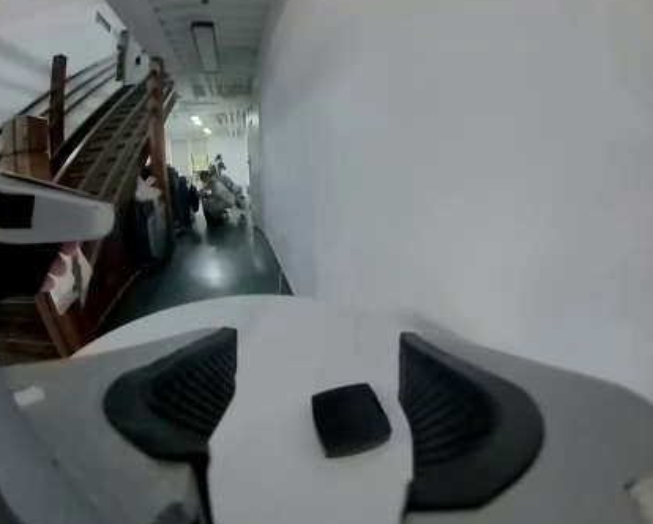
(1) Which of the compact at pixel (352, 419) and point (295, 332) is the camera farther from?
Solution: Point (295, 332), I'd say.
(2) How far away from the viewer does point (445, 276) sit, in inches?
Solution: Point (445, 276) sits about 15.2 in away.
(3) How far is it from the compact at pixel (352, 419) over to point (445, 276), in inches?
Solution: Looks like 10.8 in.
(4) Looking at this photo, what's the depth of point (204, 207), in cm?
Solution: About 331.2 cm from the camera.
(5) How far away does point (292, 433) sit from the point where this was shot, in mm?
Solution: Roughly 219 mm from the viewpoint.
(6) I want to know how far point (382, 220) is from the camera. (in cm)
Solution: Point (382, 220) sits about 53.4 cm away.
